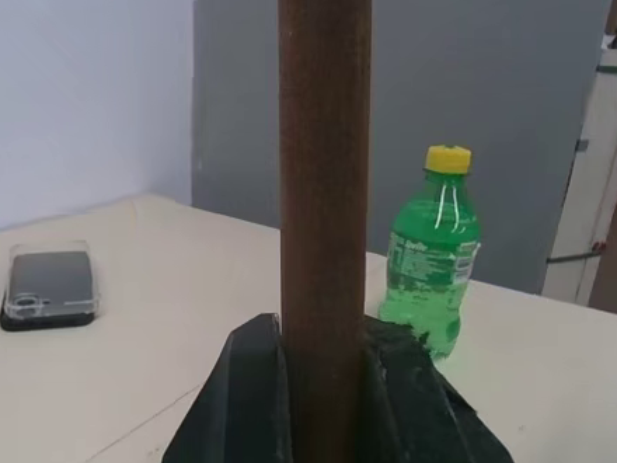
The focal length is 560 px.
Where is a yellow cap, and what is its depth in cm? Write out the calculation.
Position in the image: (443, 159)
Endpoints: (426, 158), (469, 162)
Size in pixels = √((469 - 426)² + (162 - 158)²) = 43 px
Actual size ≈ 2.9 cm
Distance from the camera = focal length × actual size / size in pixels = 560 × 2.9 / 43 = 37.8 cm
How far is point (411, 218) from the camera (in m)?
0.384
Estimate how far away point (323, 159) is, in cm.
7.2
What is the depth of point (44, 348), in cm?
43.0
